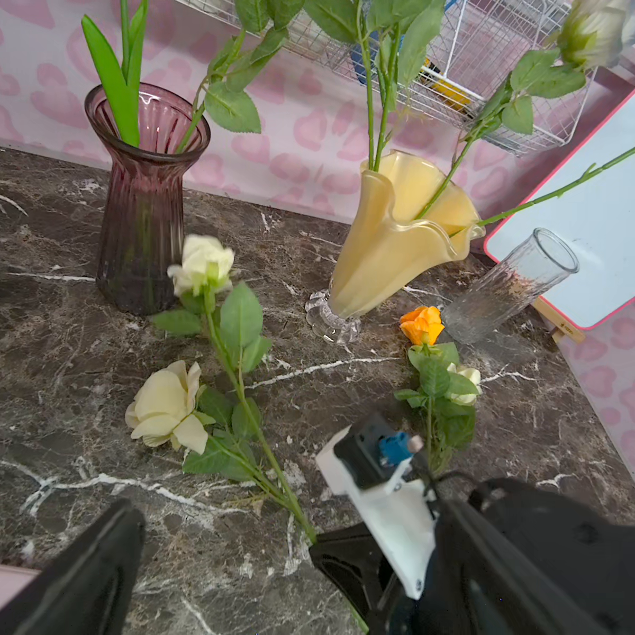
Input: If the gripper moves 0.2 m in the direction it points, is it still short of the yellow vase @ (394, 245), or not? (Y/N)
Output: Y.
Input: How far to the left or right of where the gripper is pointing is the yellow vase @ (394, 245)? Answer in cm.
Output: Right: 10.8 cm.
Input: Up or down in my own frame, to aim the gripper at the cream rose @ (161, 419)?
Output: Down.
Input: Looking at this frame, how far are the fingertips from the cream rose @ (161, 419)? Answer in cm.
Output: 26.9 cm.
